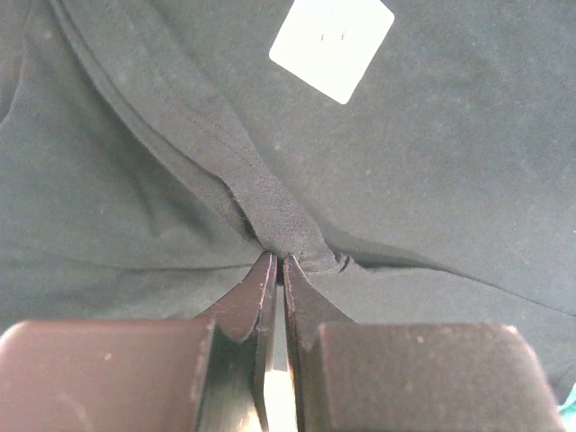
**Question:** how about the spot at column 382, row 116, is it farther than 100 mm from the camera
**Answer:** Yes

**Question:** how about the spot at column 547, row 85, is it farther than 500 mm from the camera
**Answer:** No

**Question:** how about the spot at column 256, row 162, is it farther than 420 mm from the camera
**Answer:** No

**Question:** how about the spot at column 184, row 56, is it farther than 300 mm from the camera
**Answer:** No

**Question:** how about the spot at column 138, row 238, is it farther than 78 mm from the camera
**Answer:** Yes

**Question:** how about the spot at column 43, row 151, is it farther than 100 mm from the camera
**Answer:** Yes

